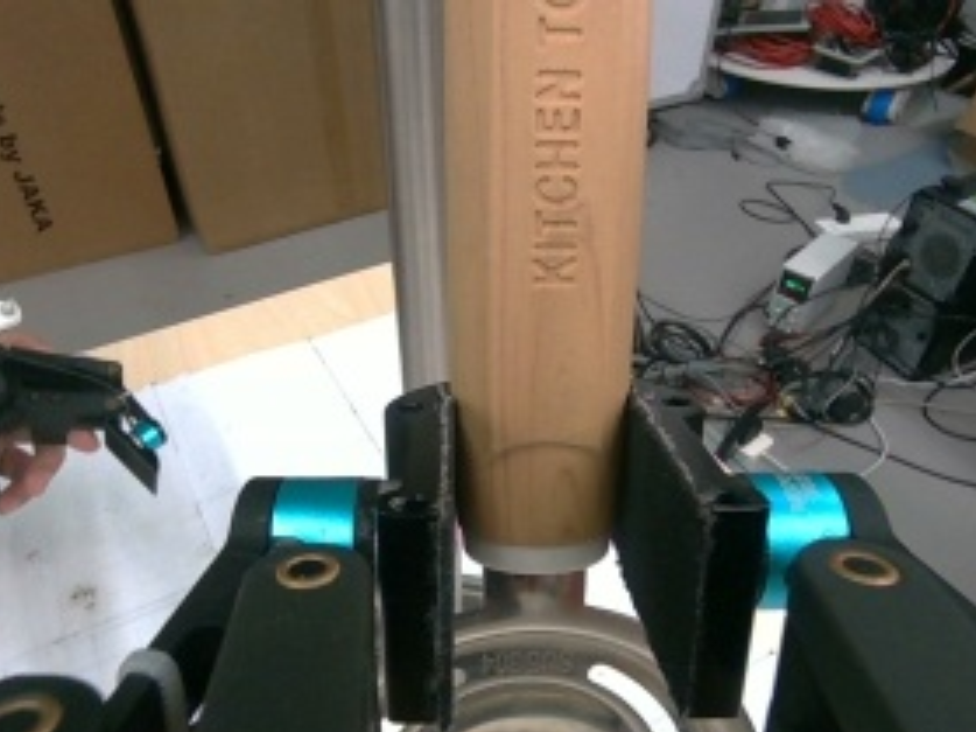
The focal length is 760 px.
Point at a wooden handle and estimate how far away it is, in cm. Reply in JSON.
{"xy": [543, 57], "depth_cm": 8.5}
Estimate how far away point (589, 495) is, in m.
0.101
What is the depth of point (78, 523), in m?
0.492
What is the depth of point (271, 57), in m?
1.675
